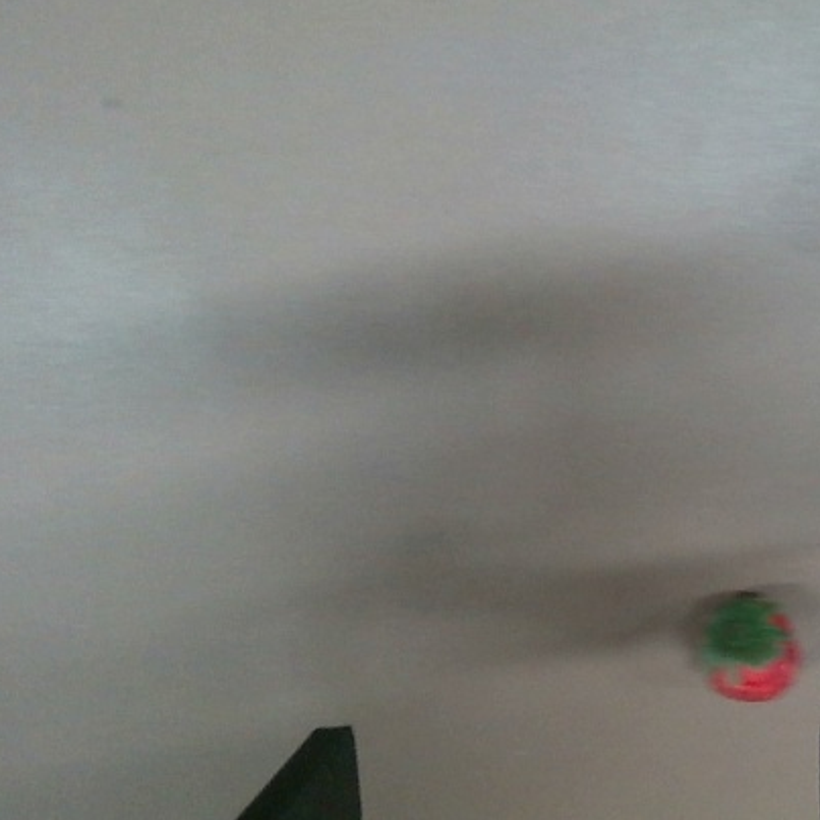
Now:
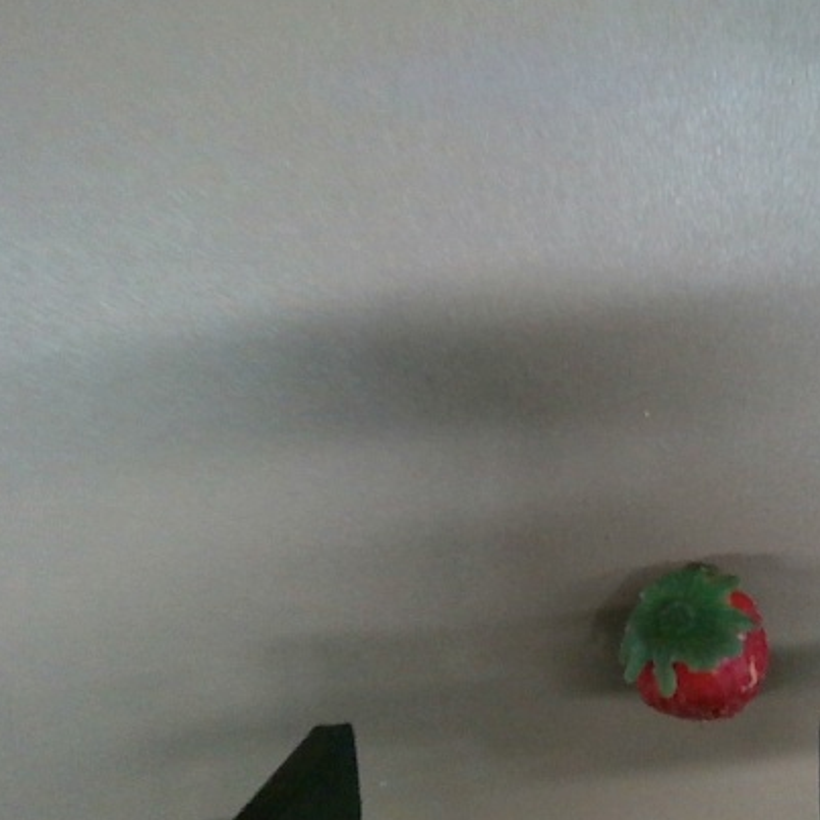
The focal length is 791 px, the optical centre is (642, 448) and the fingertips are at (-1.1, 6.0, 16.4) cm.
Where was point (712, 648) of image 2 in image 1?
[756, 654]
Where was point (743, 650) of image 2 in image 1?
[778, 655]
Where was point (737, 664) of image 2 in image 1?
[773, 665]
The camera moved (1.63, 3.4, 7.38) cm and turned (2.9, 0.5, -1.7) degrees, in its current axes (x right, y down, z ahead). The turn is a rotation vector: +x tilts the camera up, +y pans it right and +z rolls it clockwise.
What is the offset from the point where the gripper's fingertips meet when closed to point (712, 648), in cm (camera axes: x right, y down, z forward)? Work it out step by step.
In image 1: (756, 654)
Lens distortion: small
Without the rotation = (756, 654) rotated by (-2.9, -0.5, 1.7) degrees = (744, 700)
Shift in y = 700 - 648 = 52 px
Pixels from centre = 700 - 448 = 252 px
Depth = (focal length * move down - pixels from centre * move ahead) / shift = (791 * 3.4 - 252 * 7.38) / 52 = (2689.4 - 1859.76) / 52 = 829.64 / 52 = 16.0 cm
Right of the camera = (x - centre x) * depth / focal length = (712 - 642) * 16.0 / 791 = 1.4 cm
Down from the camera = (y - centre y) * depth / focal length = (648 - 448) * 16.0 / 791 = 4.0 cm
Offset = (right, down, depth) - fingertips = (1.4, 4.0, 16.0) - (-1.1, 6.0, 16.4) = (2.5, -2.0, -0.4) cm
Would closing now pinch that exact spot? no
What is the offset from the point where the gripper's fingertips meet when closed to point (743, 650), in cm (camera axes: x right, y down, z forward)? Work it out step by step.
In image 1: (778, 655)
Lens distortion: small
Without the rotation = (778, 655) rotated by (-2.9, -0.5, 1.7) degrees = (766, 702)
Shift in y = 702 - 650 = 52 px
Pixels from centre = 702 - 448 = 254 px
Depth = (focal length * move down - pixels from centre * move ahead) / shift = (791 * 3.4 - 254 * 7.38) / 52 = (2689.4 - 1874.52) / 52 = 814.88 / 52 = 15.7 cm
Right of the camera = (x - centre x) * depth / focal length = (743 - 642) * 15.7 / 791 = 2.0 cm
Down from the camera = (y - centre y) * depth / focal length = (650 - 448) * 15.7 / 791 = 4.0 cm
Offset = (right, down, depth) - fingertips = (2.0, 4.0, 15.7) - (-1.1, 6.0, 16.4) = (3.1, -2.0, -0.7) cm
Would closing now pinch that exact spot? no
